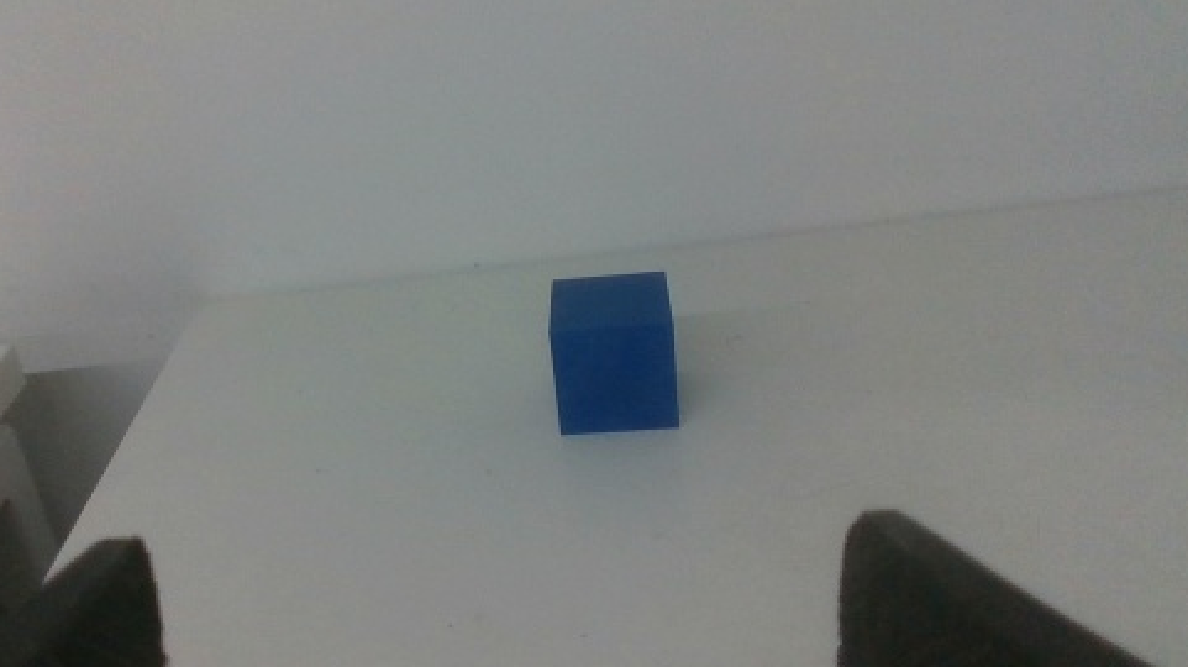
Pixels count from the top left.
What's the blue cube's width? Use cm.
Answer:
4.9 cm wide.
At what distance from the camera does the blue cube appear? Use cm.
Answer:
Close to 45.4 cm.
